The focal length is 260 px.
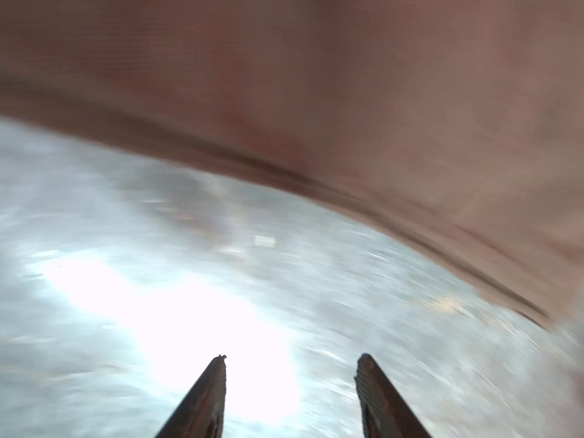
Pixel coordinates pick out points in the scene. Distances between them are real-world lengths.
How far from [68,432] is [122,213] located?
113 mm

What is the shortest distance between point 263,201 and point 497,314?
20.9 centimetres

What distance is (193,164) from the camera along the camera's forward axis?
4.89 inches

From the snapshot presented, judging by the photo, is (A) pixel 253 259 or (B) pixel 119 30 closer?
(B) pixel 119 30

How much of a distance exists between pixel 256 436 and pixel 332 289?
0.336ft

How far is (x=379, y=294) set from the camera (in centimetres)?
17.3

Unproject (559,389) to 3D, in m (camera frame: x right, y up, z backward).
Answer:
(0.267, -0.159, -0.263)

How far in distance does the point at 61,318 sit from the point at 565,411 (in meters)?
0.45

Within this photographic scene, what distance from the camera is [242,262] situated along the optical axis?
141 millimetres

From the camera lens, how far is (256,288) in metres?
0.15

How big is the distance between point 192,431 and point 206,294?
79 mm

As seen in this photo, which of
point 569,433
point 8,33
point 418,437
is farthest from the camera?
point 569,433

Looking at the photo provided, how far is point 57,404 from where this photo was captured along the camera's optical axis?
13.1 cm

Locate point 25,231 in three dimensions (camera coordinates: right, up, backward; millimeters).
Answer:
(-113, -5, -112)

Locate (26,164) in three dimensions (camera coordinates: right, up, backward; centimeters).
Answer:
(-10.7, 2.0, -10.7)

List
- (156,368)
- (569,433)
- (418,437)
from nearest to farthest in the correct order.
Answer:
(418,437) < (156,368) < (569,433)

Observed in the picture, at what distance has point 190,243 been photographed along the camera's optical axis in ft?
0.43

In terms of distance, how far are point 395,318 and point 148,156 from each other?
0.573 ft

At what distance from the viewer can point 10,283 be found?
0.11 metres

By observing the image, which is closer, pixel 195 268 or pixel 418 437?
pixel 418 437

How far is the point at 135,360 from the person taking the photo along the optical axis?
5.39 inches

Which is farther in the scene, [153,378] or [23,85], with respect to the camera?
[153,378]

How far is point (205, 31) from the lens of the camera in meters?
0.11
